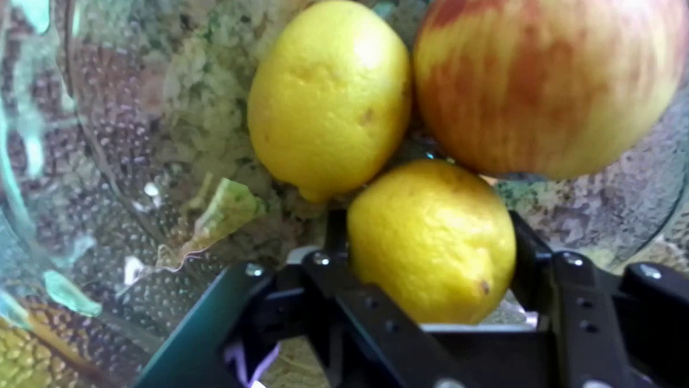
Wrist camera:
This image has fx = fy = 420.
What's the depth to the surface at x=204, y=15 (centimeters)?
17.1 cm.

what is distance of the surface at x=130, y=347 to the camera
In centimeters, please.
12.9 cm.

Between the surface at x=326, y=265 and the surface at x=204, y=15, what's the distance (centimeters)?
11.7 cm.

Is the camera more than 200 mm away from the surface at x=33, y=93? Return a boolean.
False

